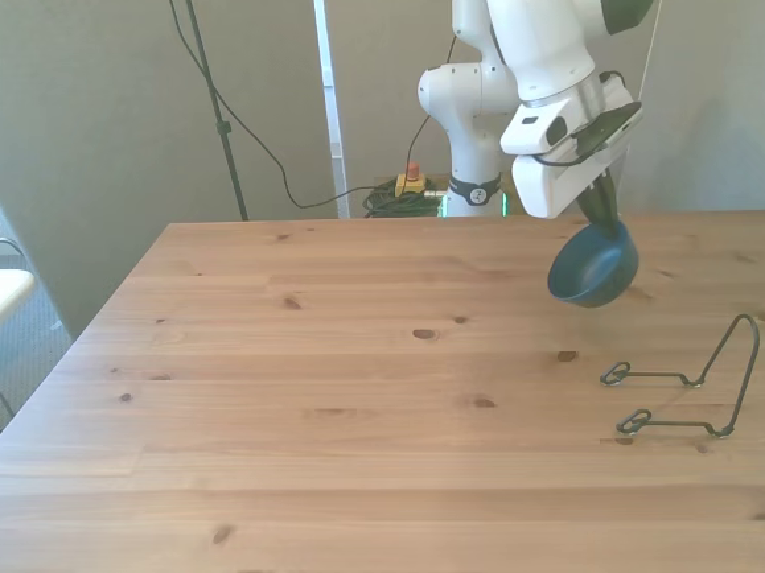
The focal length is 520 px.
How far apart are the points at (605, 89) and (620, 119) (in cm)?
4.1
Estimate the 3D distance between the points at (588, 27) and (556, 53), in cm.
9.2
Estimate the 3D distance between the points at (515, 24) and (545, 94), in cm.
7.9
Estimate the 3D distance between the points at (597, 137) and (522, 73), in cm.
13.0
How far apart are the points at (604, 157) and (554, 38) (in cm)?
17.0
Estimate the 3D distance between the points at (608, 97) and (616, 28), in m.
0.076
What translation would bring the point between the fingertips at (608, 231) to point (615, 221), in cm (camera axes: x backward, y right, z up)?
1.3, 0.3, 1.3
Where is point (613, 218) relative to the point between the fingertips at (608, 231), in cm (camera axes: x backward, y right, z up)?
1.6, 0.0, 1.6
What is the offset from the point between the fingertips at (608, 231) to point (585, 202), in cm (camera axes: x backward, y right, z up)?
3.5, -4.2, 3.5
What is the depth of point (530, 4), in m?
0.517
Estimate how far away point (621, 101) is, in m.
0.632
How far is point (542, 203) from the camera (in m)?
0.588
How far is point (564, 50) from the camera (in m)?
0.539
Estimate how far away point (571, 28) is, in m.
0.533
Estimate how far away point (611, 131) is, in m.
0.631
